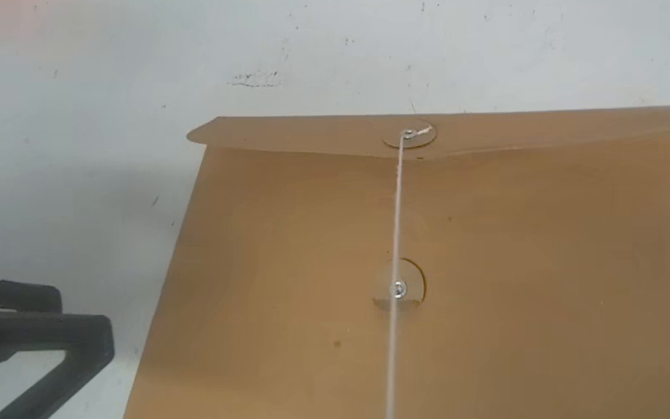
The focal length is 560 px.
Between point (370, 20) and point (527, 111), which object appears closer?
point (527, 111)

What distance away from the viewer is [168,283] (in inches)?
11.00

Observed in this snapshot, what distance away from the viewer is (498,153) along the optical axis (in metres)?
0.25

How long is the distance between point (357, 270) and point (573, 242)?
91mm

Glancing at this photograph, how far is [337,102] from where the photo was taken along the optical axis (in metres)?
0.29

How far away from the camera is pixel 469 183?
25.2 centimetres

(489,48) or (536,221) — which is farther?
(489,48)

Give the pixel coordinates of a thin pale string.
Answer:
[396,235]

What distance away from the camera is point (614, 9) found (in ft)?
0.86

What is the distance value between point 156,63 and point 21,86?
10.7 cm

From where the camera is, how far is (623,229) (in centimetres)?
22.6

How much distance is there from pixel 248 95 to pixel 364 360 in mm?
151

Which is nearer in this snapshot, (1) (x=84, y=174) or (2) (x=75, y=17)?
(1) (x=84, y=174)

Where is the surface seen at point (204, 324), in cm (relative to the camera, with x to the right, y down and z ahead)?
(-6.0, 4.8, 26.6)

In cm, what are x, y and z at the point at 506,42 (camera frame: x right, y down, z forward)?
(8.7, -7.9, 27.3)

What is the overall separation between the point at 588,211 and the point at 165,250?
0.20 metres

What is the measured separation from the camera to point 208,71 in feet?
1.07

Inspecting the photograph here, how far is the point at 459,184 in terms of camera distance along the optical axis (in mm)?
254
